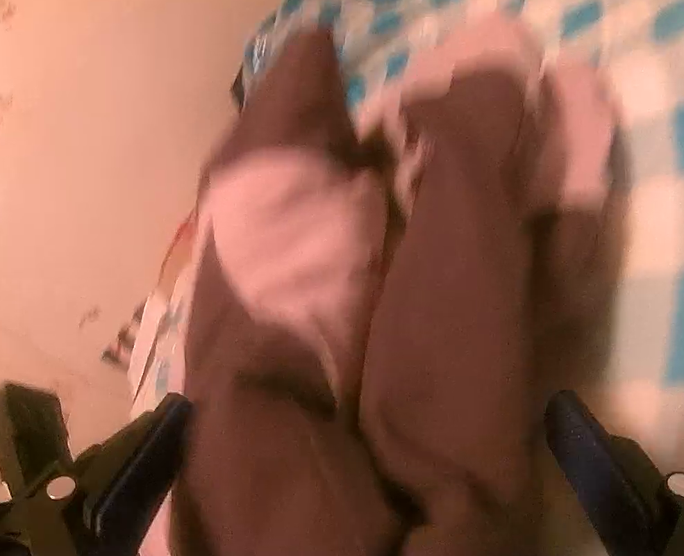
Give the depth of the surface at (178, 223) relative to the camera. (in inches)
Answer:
37.1in
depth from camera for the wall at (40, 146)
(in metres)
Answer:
0.811m
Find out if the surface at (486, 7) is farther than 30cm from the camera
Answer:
yes
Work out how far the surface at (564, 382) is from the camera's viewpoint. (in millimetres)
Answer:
167mm
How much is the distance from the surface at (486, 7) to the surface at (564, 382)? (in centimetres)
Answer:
53.5cm
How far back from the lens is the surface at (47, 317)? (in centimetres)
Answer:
81.7cm
